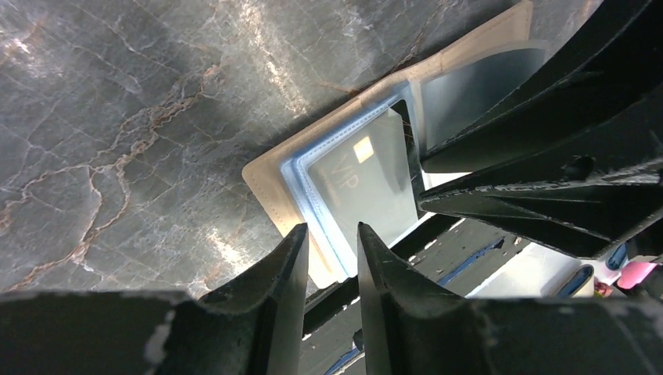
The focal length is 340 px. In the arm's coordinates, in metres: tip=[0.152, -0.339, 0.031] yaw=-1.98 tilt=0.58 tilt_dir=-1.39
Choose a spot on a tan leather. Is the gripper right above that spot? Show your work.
Tan leather: at (505, 30)
Spot straight below the gripper: (318, 214)
Error right in the image: about 0.111 m
Error up in the image: about 0.072 m
Image right, in the arm's axes = (cos(yaw), sin(yaw)) = (cos(-1.98), sin(-1.98)) = (-0.398, -0.917)
Image up, in the arm's axes = (-sin(yaw), cos(yaw)) = (0.917, -0.398)
Move = error right * image right + error up * image up = 0.111 * (-0.398, -0.917) + 0.072 * (0.917, -0.398) = (0.022, -0.130) m
New position = tip + move = (0.152, -0.339) + (0.022, -0.130) = (0.174, -0.469) m
Length of the move = sqrt(0.022^2 + (-0.130)^2) = 0.132 m
Lined up (within 0.02 m)? 0.132 >= 0.02, so no
